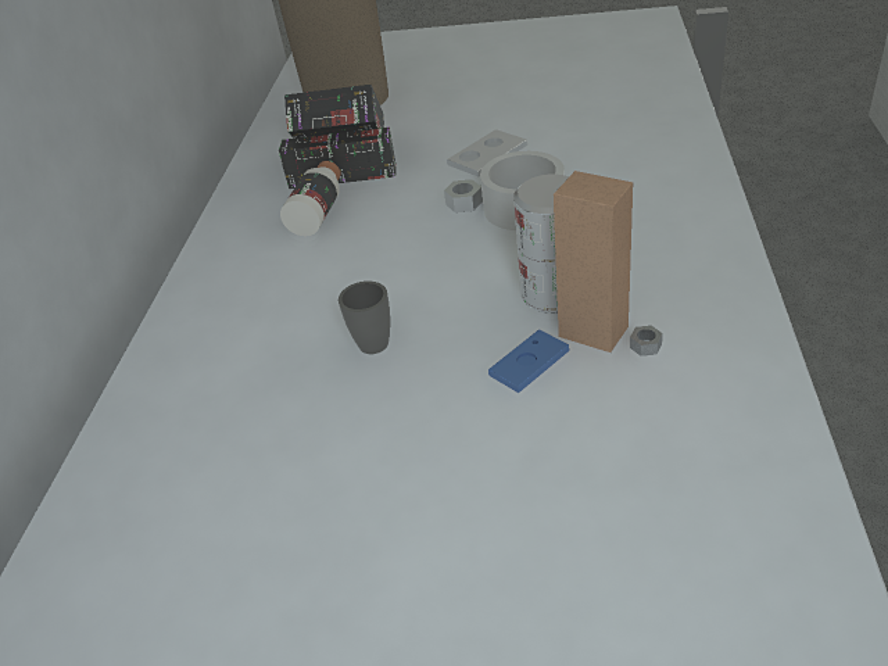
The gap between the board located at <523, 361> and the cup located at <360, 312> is 10.6 centimeters.
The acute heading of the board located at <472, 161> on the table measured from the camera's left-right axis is 46°.
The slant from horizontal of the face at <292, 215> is 90°.
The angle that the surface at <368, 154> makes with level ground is 90°.
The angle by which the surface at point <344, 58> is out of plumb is 1°.
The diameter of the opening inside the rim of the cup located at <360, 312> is 3.9 centimeters.
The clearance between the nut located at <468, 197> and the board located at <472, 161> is 4.0 centimeters.
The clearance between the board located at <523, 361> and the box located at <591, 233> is 0.9 centimeters.
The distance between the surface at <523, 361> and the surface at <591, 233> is 14.0 centimeters.
